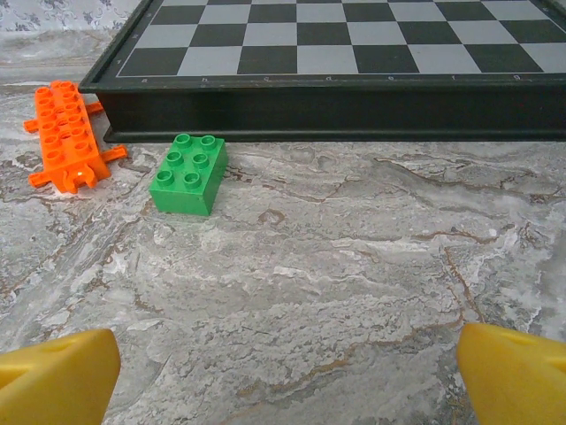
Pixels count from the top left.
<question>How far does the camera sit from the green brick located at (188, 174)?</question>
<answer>7.6 in</answer>
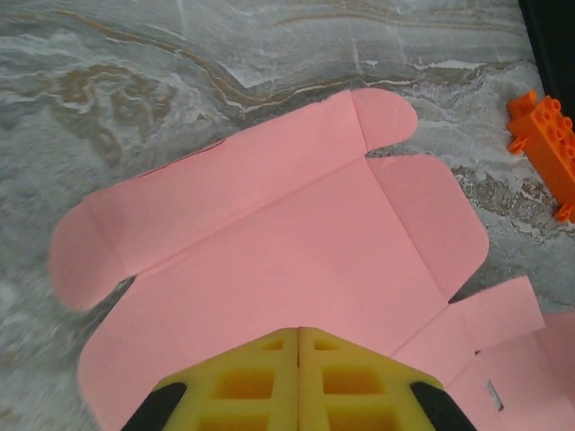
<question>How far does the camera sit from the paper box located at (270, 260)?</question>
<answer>7.1 in</answer>
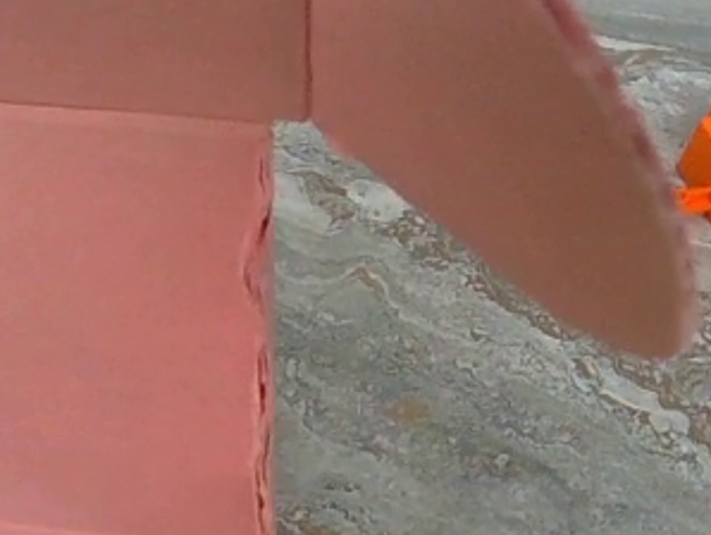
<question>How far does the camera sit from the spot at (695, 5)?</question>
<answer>12.6 in</answer>
